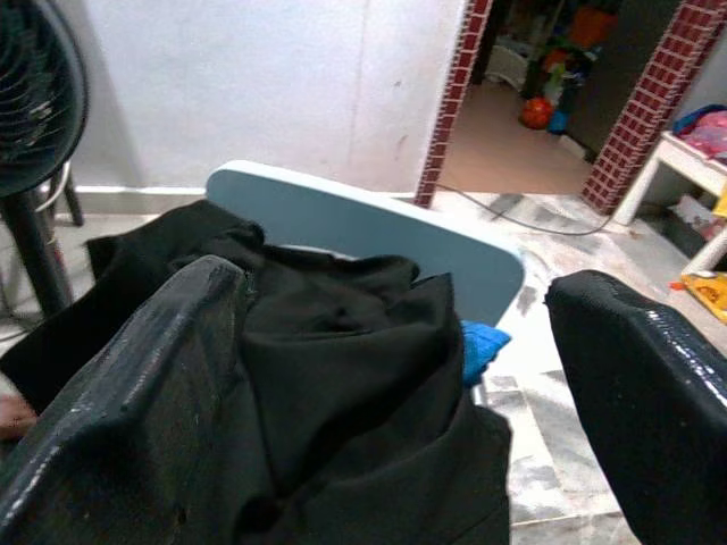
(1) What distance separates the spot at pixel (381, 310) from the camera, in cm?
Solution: The estimated depth of the spot at pixel (381, 310) from the camera is 41.5 centimetres.
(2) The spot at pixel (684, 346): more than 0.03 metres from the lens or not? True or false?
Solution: true
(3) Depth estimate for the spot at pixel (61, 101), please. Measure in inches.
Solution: The spot at pixel (61, 101) sits 18.7 inches from the camera.
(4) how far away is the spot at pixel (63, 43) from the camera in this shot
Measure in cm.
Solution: The estimated depth of the spot at pixel (63, 43) from the camera is 45.5 centimetres.
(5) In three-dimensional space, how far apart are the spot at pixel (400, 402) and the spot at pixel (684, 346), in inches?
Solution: The real-world distance between the spot at pixel (400, 402) and the spot at pixel (684, 346) is approximately 10.5 inches.
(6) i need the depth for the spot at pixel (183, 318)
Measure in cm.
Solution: The camera sees the spot at pixel (183, 318) at a depth of 6.9 centimetres.
